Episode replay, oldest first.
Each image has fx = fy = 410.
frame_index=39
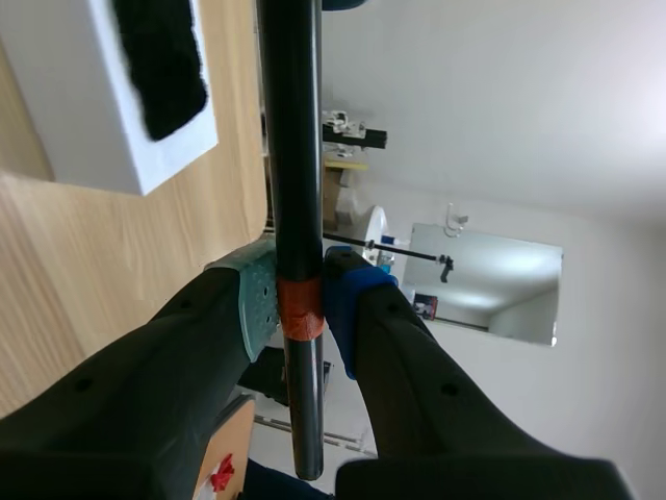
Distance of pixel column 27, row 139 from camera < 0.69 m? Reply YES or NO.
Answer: YES
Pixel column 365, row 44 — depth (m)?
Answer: 1.56 m
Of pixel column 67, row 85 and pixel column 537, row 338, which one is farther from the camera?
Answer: pixel column 537, row 338
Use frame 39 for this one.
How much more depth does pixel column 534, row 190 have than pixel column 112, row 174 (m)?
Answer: 2.02 m
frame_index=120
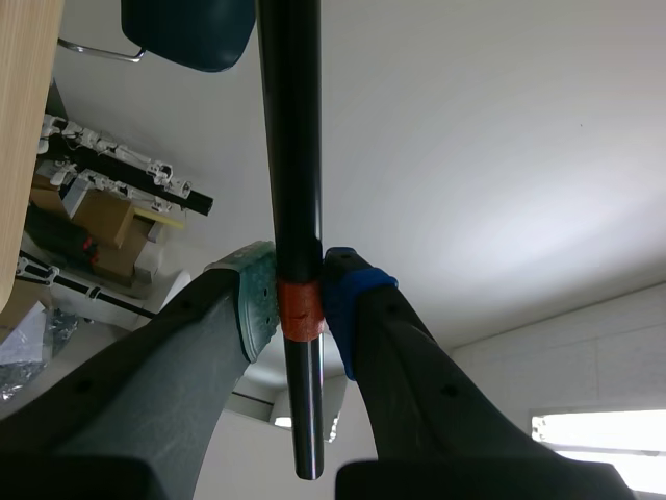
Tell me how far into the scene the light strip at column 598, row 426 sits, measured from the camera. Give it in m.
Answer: 1.57 m
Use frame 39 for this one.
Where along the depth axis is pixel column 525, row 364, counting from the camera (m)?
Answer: 2.36 m
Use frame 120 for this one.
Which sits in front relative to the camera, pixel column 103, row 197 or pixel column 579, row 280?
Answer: pixel column 579, row 280
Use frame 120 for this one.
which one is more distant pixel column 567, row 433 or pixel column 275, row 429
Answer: pixel column 275, row 429
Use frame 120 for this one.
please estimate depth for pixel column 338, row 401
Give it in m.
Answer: 2.52 m
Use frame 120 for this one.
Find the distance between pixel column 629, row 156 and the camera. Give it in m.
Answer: 1.18 m
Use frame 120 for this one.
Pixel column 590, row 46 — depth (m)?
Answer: 0.96 m
